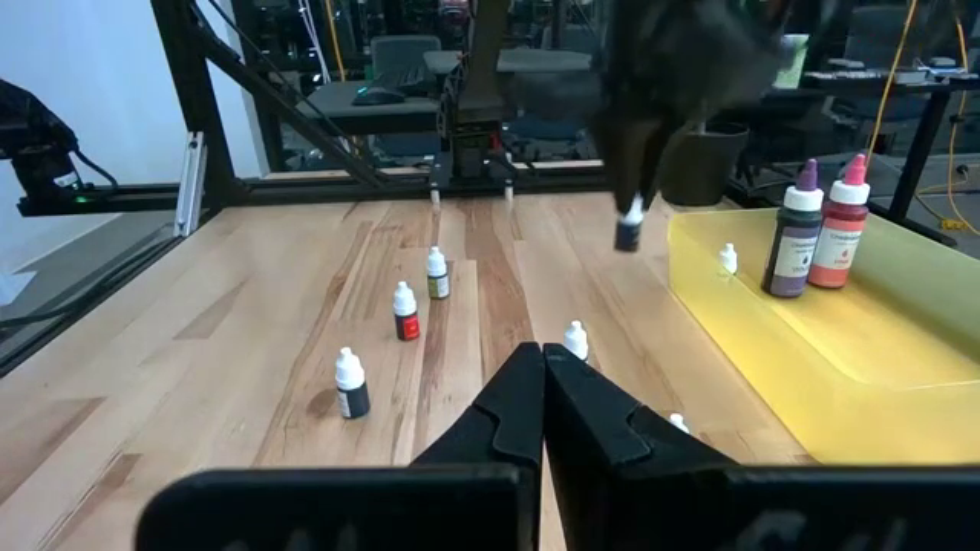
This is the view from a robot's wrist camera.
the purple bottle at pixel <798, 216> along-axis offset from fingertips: 31.5cm
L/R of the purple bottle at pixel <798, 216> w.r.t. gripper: Right
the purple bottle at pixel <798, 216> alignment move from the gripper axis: Right by 24.8cm; down by 4.3cm
